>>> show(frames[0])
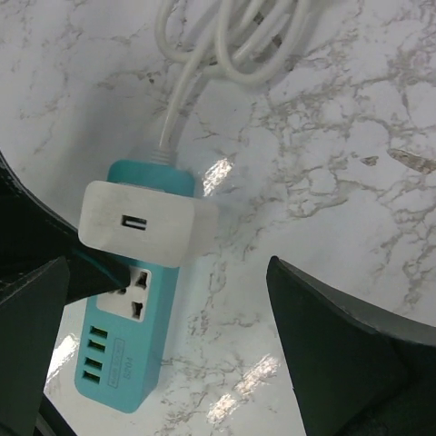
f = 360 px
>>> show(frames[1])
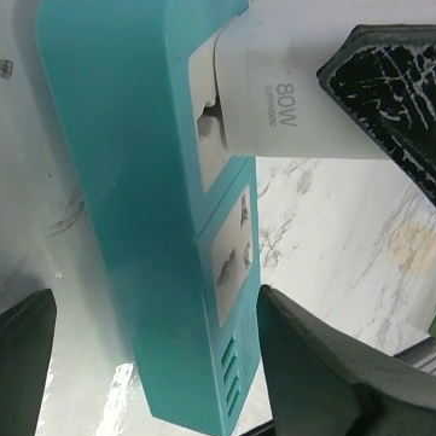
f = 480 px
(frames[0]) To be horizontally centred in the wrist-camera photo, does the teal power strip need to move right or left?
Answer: right
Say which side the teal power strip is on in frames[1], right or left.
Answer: left
